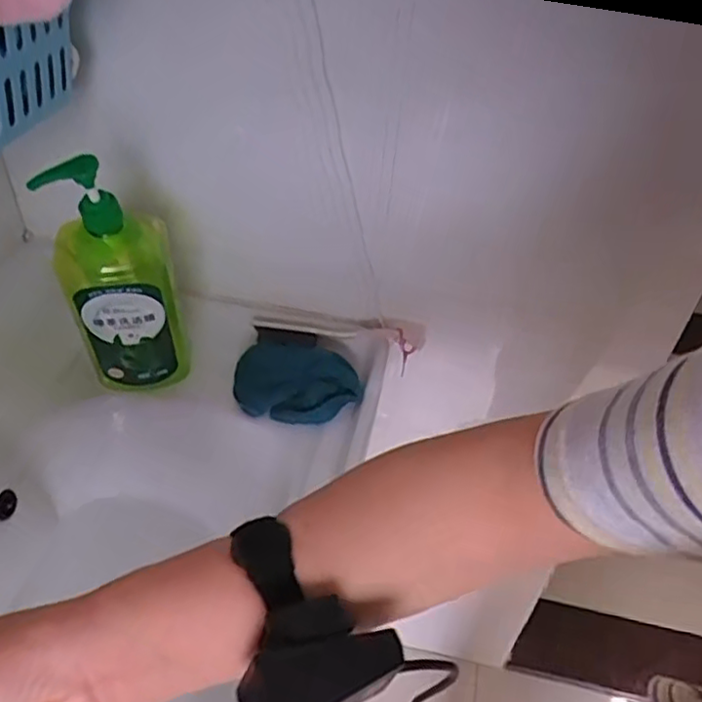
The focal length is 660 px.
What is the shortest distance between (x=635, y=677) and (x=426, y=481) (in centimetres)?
135.8

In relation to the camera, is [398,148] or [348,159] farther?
[348,159]

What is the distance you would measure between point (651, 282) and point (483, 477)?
65.4cm

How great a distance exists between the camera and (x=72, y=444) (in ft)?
2.56

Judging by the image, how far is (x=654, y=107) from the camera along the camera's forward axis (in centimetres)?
50.6

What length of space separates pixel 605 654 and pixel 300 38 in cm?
135.7

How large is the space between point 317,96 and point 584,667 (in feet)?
4.31

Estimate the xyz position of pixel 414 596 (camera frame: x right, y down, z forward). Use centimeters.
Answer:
(3.2, 12.3, 33.2)

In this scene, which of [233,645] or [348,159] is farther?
[348,159]

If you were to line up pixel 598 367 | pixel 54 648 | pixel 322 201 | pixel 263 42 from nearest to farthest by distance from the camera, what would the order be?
pixel 54 648
pixel 263 42
pixel 322 201
pixel 598 367

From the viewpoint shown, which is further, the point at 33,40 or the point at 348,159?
the point at 348,159

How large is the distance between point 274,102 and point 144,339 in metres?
0.29

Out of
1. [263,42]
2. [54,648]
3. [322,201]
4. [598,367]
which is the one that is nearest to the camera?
[54,648]

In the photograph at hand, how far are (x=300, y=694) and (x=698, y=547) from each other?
17.9cm

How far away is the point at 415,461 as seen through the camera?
35.2cm

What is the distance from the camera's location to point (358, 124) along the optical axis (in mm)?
645

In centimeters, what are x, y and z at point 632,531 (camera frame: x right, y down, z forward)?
(12.7, 8.1, 29.8)

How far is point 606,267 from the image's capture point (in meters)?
0.81

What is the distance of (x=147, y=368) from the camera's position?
30.13 inches

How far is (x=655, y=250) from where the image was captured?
81.8cm

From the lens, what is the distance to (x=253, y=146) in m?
0.76

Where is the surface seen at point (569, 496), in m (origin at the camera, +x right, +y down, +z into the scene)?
(0.101, 0.067, 0.306)

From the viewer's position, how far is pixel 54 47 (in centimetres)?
59.7
